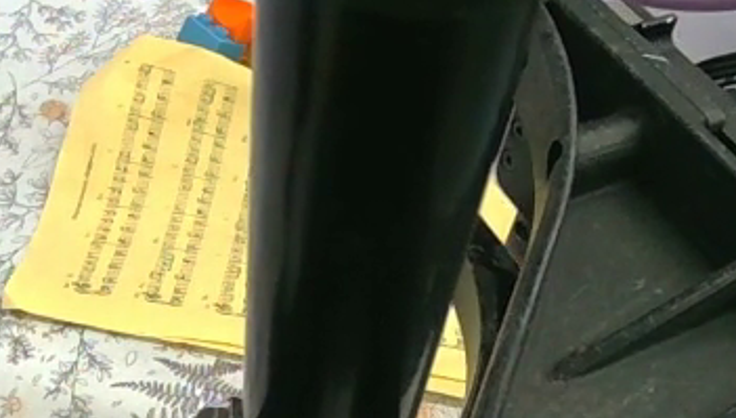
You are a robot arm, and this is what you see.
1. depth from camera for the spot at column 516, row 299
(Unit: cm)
15.7cm.
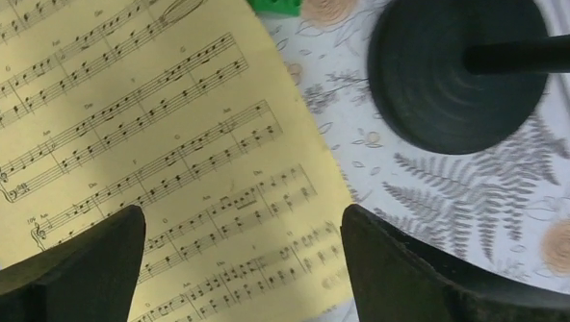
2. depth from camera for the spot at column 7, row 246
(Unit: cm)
24.0cm.
